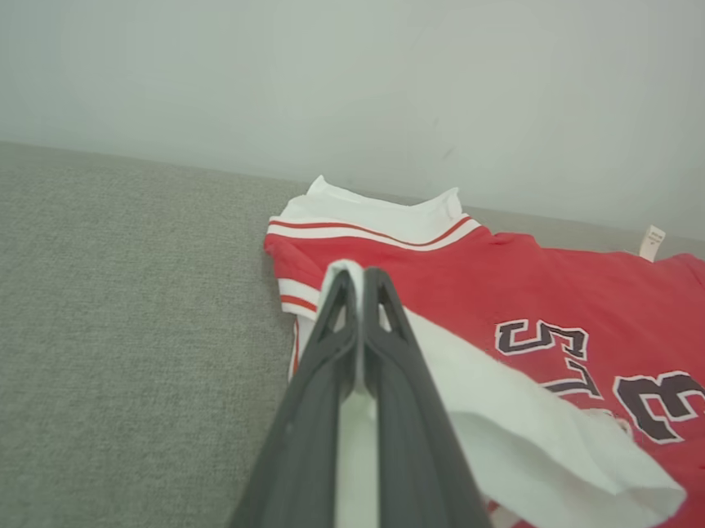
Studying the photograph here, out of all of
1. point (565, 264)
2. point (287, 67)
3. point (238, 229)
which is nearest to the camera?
point (238, 229)

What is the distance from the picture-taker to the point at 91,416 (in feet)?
0.49

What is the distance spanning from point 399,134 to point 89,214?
362 mm

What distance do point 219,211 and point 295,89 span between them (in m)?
0.23

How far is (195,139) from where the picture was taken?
46.5cm

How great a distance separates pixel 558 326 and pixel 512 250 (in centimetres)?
7.0

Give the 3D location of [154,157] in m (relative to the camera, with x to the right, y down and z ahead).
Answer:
(-0.234, -0.127, 0.468)

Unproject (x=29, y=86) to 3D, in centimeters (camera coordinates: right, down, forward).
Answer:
(-34.0, -18.7, 40.5)

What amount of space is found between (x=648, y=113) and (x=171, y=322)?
64.2 cm

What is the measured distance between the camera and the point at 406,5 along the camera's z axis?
413mm

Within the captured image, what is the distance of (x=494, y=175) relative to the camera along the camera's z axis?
1.820ft

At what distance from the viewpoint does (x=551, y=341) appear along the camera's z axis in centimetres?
24.4

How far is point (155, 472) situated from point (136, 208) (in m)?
0.18

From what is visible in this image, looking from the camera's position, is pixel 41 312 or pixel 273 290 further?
pixel 273 290

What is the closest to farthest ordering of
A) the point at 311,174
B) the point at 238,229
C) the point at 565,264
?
the point at 238,229, the point at 565,264, the point at 311,174

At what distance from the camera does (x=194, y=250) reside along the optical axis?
23.6 centimetres

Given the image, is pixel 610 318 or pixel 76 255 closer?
pixel 76 255

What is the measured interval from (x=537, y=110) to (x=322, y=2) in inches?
11.61

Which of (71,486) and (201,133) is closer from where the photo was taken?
(71,486)

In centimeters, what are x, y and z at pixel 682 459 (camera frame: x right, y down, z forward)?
(16.5, 9.8, 18.8)

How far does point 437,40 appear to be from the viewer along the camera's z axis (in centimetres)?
43.8

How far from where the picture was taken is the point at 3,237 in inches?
8.30

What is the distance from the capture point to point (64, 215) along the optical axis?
237 millimetres
